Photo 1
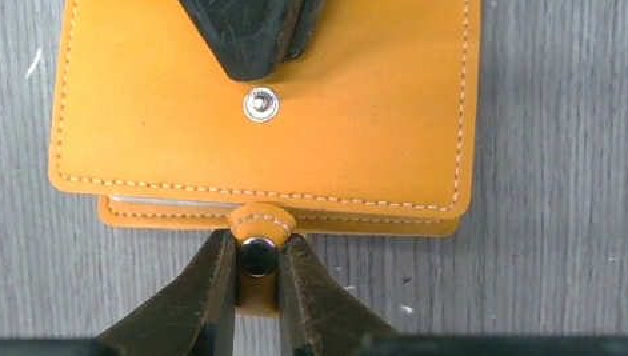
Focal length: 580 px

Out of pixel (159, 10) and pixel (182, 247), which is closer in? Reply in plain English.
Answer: Pixel (159, 10).
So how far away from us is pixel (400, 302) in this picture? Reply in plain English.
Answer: Around 18 cm.
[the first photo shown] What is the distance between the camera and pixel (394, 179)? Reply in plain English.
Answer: 14 cm, roughly.
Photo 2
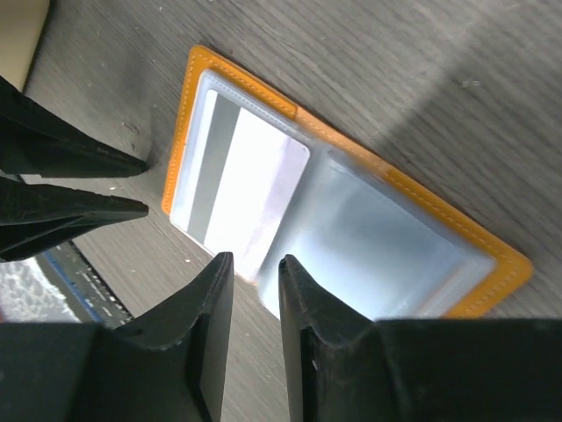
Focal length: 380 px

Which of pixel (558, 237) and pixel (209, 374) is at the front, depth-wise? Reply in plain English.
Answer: Closer: pixel (209, 374)
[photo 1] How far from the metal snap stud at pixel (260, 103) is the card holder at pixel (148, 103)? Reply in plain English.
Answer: It comes to 3 cm.
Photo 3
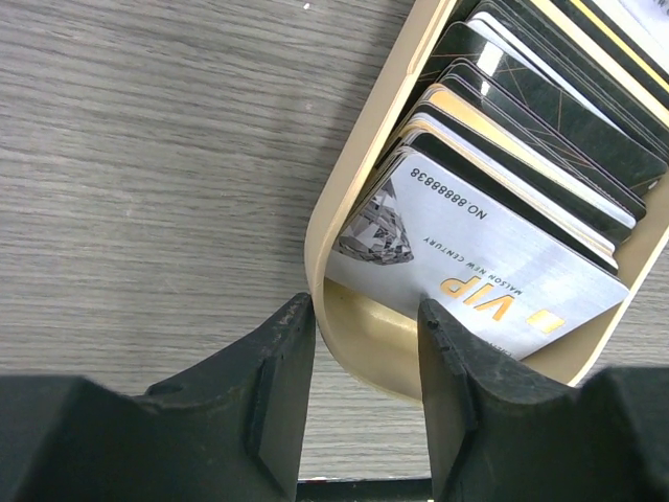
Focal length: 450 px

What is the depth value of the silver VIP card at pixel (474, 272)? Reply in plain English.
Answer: It's about 13 cm away.
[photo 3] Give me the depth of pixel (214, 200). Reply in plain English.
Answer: Pixel (214, 200) sits about 15 cm away.
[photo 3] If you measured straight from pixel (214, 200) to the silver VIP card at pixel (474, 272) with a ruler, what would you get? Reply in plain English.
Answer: My estimate is 9 cm.
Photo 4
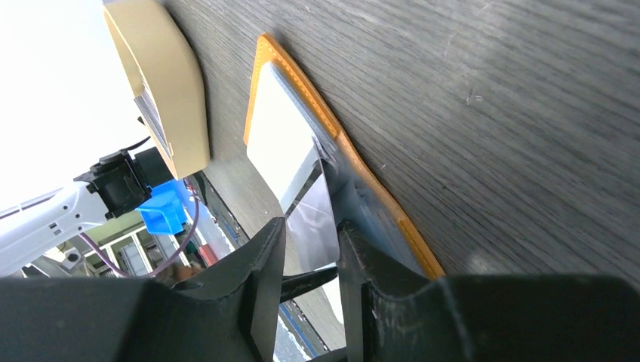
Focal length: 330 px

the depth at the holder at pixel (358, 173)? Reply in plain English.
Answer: That's 14 cm.
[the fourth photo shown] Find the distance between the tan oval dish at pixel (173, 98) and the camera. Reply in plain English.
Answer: About 25 cm.
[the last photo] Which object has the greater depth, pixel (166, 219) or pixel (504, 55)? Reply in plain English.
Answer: Pixel (166, 219), by depth.
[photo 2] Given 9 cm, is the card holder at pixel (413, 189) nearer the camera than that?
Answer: no
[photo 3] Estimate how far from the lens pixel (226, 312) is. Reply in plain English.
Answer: It's 17 cm away.
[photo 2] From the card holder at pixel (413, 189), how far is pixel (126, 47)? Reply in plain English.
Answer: It comes to 16 cm.
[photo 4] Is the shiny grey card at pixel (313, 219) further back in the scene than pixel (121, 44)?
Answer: no
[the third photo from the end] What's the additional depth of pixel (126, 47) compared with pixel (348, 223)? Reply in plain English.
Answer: My estimate is 5 cm.
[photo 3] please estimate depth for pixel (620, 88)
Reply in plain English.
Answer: 13 cm or so.
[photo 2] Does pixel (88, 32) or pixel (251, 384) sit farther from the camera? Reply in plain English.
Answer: Pixel (251, 384) is the more distant one.
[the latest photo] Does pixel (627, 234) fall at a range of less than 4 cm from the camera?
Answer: no
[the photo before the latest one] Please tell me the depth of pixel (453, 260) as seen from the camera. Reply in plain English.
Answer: Estimated at 13 cm.
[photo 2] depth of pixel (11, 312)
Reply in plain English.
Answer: 60 cm, roughly.
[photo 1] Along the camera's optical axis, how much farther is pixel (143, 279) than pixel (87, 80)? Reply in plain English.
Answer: Roughly 4 cm.
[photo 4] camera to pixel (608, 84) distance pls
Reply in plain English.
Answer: The depth is 6 cm.
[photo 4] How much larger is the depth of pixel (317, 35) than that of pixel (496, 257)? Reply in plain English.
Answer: 2 cm, approximately.
